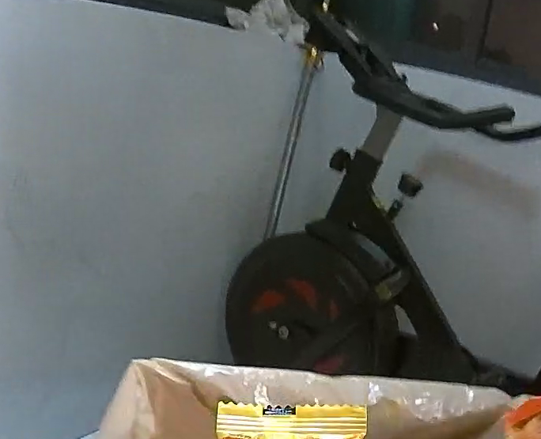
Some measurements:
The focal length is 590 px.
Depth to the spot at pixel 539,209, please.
51.2 in
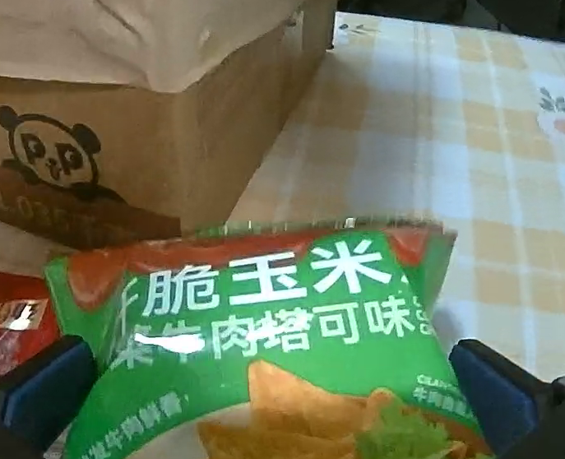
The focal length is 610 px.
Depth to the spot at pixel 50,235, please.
9.3 in
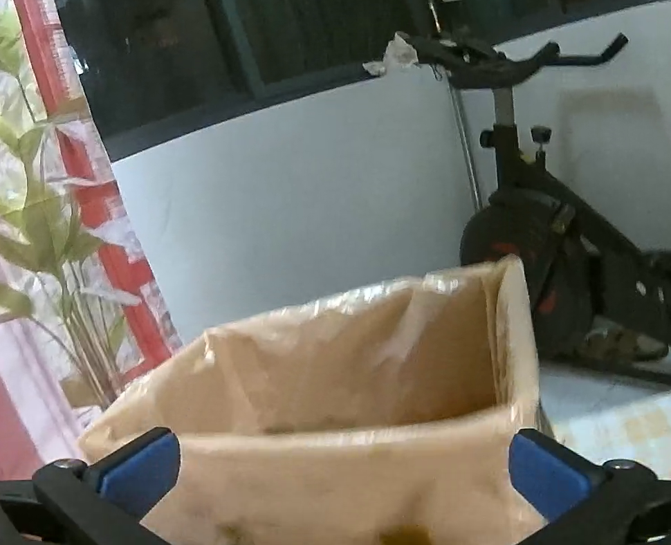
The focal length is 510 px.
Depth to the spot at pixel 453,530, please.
9.3 in
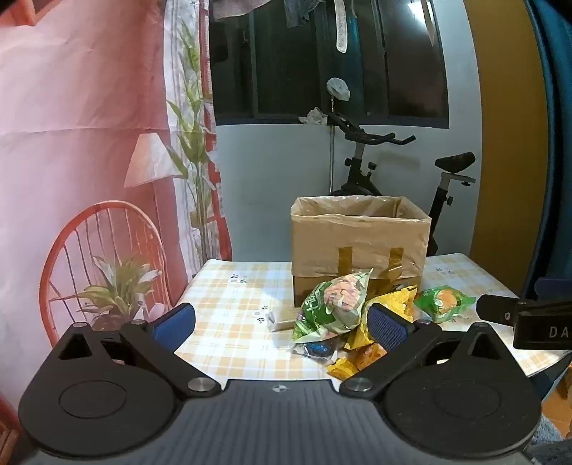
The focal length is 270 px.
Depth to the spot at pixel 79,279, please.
13.7 in
